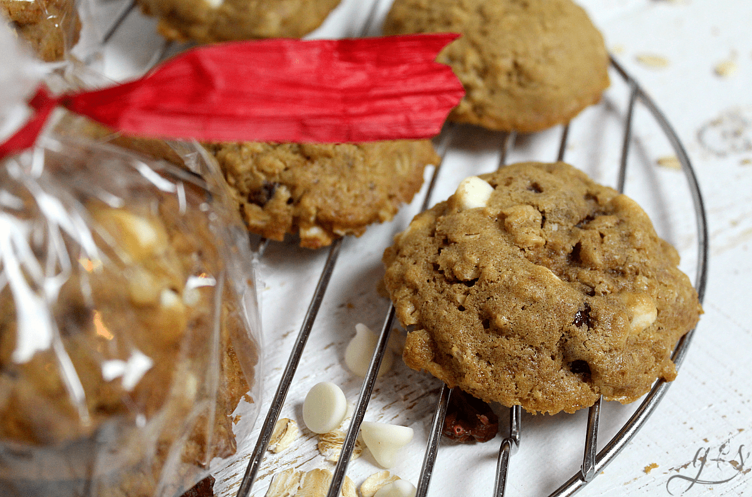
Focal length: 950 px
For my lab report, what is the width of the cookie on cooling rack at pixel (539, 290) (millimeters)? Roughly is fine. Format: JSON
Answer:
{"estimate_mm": 69}
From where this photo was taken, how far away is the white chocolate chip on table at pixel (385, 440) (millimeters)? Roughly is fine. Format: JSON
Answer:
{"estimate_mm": 208}
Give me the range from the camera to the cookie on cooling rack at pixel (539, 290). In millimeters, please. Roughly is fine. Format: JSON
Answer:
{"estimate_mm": 202}
